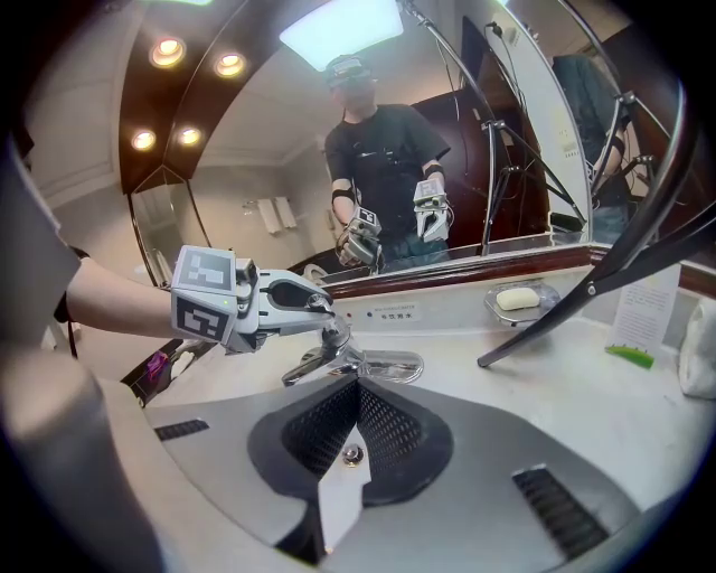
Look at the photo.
### Is a faucet in the frame? (yes/no)
Yes.

### Roughly how far is point 499,195 from point 422,272 in the actual scene? Round it.
31 cm

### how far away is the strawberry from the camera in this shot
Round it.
I can't spot any strawberry.

